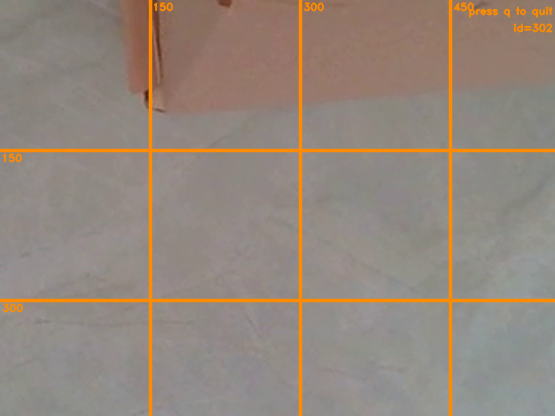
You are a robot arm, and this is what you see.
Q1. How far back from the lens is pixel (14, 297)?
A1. 21.8 cm

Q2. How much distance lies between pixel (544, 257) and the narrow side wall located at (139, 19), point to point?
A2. 16.0 cm

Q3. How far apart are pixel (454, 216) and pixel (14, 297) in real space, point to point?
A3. 14.1 cm

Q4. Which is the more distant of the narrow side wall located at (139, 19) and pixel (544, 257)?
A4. Pixel (544, 257)

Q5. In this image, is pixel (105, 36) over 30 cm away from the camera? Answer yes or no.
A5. No

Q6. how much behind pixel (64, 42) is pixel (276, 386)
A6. 6.6 cm

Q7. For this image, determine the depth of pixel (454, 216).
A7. 24.5 cm

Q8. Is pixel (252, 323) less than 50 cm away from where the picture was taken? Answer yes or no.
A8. Yes

